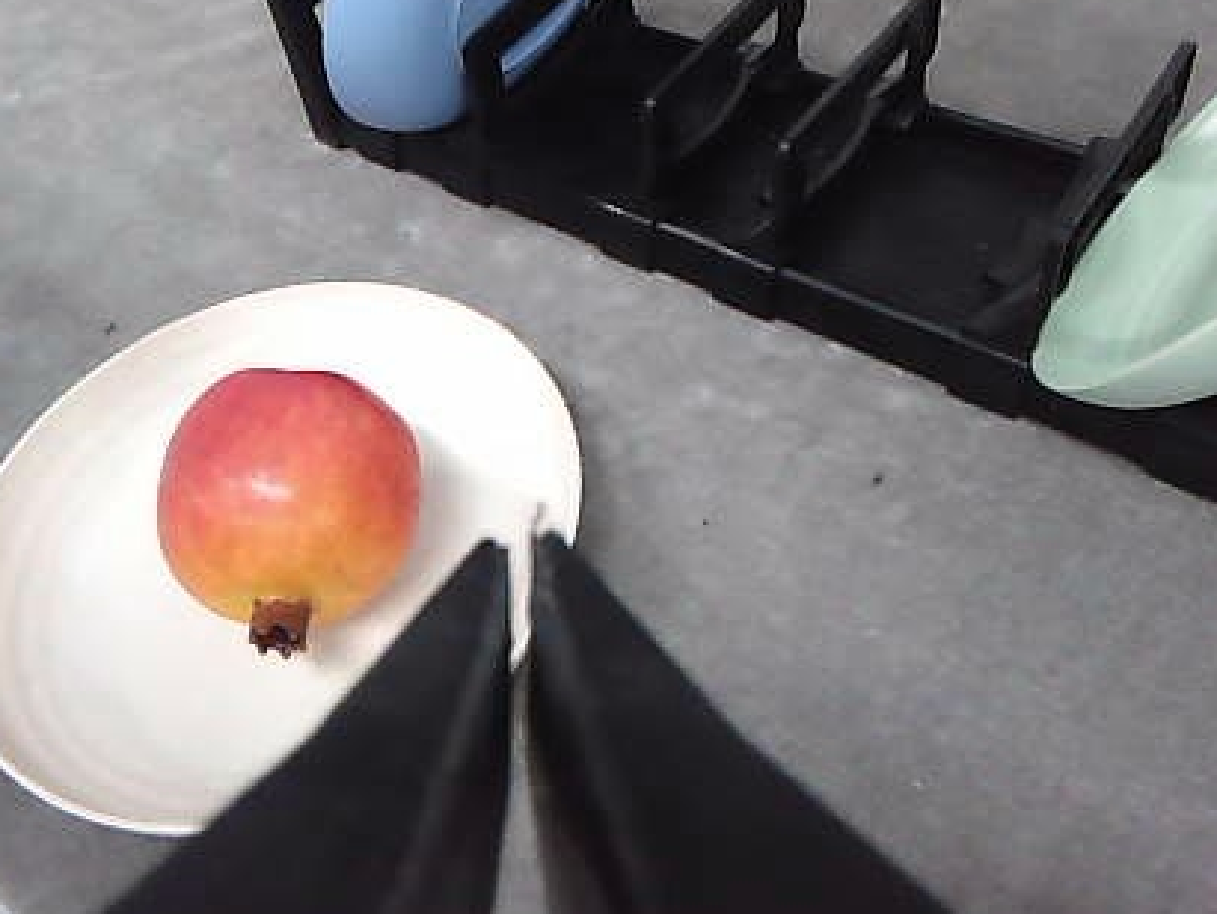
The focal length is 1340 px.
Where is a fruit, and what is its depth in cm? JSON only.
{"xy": [289, 491], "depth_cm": 38.4}
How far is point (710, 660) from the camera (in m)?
0.388
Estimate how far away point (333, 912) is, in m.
0.068
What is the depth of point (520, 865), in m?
0.357
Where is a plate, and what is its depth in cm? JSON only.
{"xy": [60, 577], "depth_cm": 43.7}
